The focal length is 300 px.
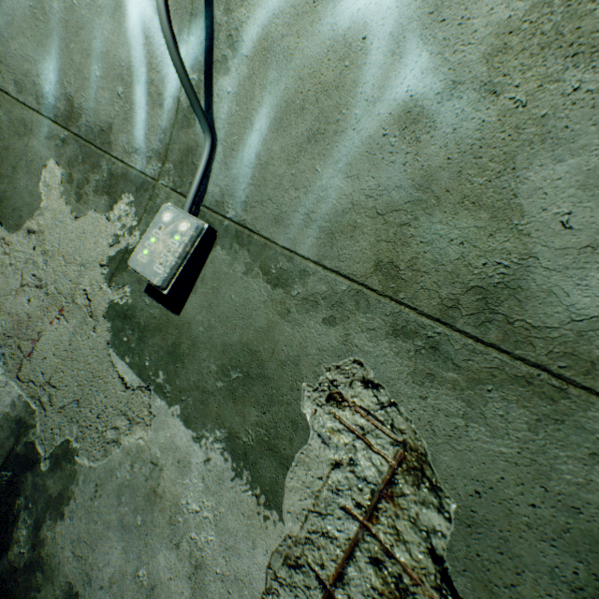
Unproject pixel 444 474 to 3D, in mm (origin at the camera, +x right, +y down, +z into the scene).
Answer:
(425, 516, 880)

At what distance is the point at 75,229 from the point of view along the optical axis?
1914 mm

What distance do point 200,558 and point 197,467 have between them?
1.08ft

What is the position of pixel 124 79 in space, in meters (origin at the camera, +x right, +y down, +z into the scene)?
(-0.99, -1.25, 1.70)

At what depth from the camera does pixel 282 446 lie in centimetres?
118

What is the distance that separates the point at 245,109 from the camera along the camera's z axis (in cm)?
140

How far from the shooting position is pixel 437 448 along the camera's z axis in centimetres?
91

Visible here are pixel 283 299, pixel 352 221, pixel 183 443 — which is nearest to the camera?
pixel 352 221

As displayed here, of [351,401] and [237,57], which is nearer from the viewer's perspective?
[351,401]

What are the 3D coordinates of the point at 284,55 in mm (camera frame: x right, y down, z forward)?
(-63, -998, 1226)

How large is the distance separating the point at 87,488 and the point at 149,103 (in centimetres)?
212

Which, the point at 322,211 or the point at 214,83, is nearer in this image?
the point at 322,211

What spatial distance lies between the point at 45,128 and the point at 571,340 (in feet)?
9.26

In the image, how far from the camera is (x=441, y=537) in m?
0.85

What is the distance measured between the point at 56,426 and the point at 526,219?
2.47m

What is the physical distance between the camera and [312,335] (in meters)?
1.22

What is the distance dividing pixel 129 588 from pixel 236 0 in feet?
8.60

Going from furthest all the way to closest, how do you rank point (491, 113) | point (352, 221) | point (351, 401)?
point (352, 221) > point (351, 401) > point (491, 113)

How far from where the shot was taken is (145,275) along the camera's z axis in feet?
4.83

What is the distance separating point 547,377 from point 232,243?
4.29ft

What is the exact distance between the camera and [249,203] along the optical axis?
1453mm

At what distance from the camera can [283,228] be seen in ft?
4.48

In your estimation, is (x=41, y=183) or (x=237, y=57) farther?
(x=41, y=183)
